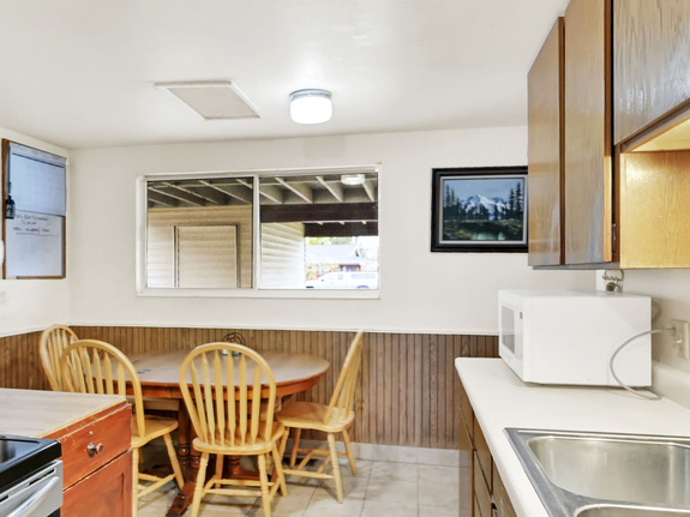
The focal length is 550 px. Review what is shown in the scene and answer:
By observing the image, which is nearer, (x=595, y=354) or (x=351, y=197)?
(x=595, y=354)

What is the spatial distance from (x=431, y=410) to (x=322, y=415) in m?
0.96

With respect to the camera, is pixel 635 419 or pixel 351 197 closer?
pixel 635 419

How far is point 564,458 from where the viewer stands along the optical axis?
4.95 feet

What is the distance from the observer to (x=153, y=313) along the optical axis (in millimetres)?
4070

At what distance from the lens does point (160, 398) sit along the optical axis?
2.91 m

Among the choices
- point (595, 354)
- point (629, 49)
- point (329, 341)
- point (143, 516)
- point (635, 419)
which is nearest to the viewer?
point (629, 49)

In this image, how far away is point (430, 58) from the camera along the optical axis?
8.15 feet

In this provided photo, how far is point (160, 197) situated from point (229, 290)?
953 millimetres

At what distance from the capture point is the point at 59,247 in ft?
13.1

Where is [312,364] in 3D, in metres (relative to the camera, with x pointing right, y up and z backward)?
(-0.21, -0.65, -3.41)

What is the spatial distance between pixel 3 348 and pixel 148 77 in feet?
6.61

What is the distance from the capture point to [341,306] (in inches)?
155

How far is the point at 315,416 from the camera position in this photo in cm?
313

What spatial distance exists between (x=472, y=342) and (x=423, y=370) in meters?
0.38

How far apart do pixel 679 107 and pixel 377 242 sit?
113 inches

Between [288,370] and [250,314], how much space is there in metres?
0.90

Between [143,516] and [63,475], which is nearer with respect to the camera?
[63,475]

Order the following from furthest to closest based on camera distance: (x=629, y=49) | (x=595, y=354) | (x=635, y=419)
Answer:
1. (x=595, y=354)
2. (x=635, y=419)
3. (x=629, y=49)

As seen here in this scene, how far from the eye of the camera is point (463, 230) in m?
3.88

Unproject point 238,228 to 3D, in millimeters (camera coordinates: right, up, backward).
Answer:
(-823, 224, -4134)

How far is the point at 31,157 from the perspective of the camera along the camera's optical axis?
3.67 meters

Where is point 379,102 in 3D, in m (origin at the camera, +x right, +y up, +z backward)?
(0.18, 0.87, -3.14)
